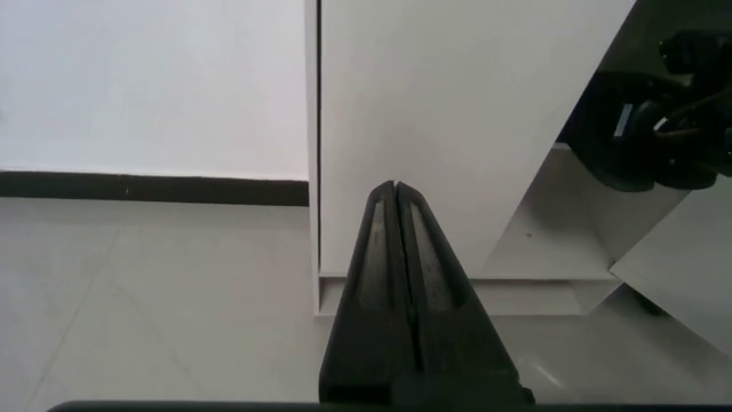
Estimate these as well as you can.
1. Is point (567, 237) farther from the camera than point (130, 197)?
no
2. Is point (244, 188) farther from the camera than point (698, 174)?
yes
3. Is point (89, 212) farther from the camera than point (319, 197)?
yes
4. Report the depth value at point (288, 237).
66.9 centimetres
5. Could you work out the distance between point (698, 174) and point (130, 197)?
80.4 centimetres
